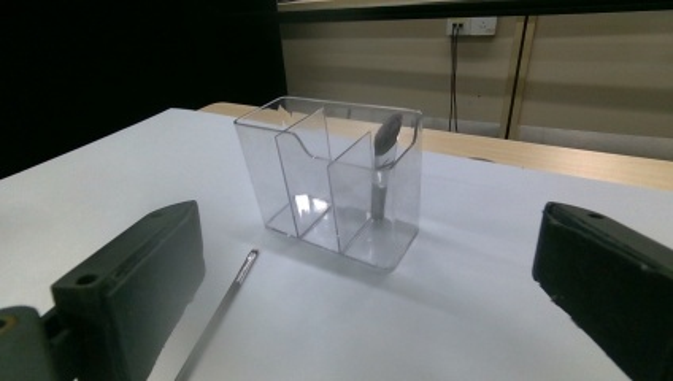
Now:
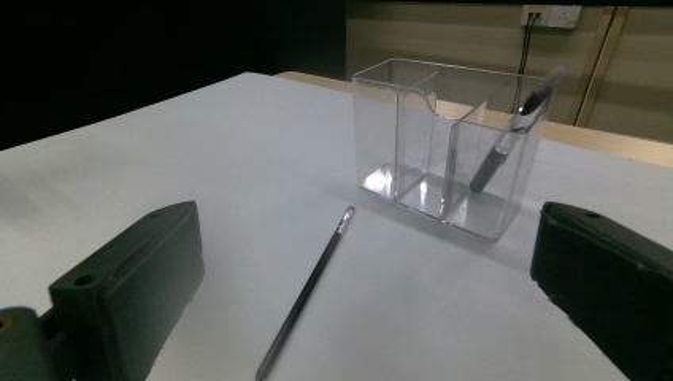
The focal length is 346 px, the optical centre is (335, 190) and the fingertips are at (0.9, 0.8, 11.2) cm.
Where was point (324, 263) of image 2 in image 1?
[222, 313]
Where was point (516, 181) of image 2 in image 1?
[402, 210]
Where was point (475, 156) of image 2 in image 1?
[364, 189]
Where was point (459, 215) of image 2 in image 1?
[358, 247]
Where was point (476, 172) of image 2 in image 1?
[370, 203]
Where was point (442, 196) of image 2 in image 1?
[336, 231]
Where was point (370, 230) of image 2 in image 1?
[271, 273]
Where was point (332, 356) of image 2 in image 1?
out of view
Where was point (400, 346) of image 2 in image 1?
out of view
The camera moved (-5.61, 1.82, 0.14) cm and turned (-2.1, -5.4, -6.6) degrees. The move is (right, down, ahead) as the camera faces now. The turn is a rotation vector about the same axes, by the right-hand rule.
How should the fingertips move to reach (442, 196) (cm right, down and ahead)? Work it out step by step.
In image 1: (336, 231)
Lens distortion: small
With the camera's turn undone = (336, 231) rotated by (2.1, 5.4, 6.6) degrees = (365, 220)
Parallax in x = 365 - 442 = -77 px
Pixels from centre = 365 - 335 = 30 px
Depth = (focal length · move right - pixels from centre · move ahead) / parallax = (346 · (-5.61) - 30 · 0.14) / (-77) = (-1941.06 - 4.2) / (-77) = -1945.26 / (-77) = 25.3 cm
Right of the camera = (x - centre x) · depth / focal length = (442 - 335) · 25.3 / 346 = 7.8 cm
Down from the camera = (y - centre y) · depth / focal length = (196 - 190) · 25.3 / 346 = 0.4 cm
From the fingertips = (right, down, depth) - fingertips = (7.8, 0.4, 25.3) - (0.9, 0.8, 11.2) = (6.9, -0.4, 14.1) cm
Between the fingers? no
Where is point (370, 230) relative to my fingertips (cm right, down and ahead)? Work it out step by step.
In image 1: (271, 273)
Lens distortion: small
With the camera's turn undone = (271, 273) rotated by (2.1, 5.4, 6.6) degrees = (296, 253)
Parallax in x = 296 - 370 = -74 px
Pixels from centre = 296 - 335 = -39 px
Depth = (focal length · move right - pixels from centre · move ahead) / parallax = (346 · (-5.61) - (-39) · 0.14) / (-74) = (-1941.06 - (-5.46)) / (-74) = -1935.6 / (-74) = 26.2 cm
Right of the camera = (x - centre x) · depth / focal length = (370 - 335) · 26.2 / 346 = 2.7 cm
Down from the camera = (y - centre y) · depth / focal length = (230 - 190) · 26.2 / 346 = 3.0 cm
From the fingertips = (right, down, depth) - fingertips = (2.7, 3.0, 26.2) - (0.9, 0.8, 11.2) = (1.8, 2.2, 15.0) cm
Between the fingers? no
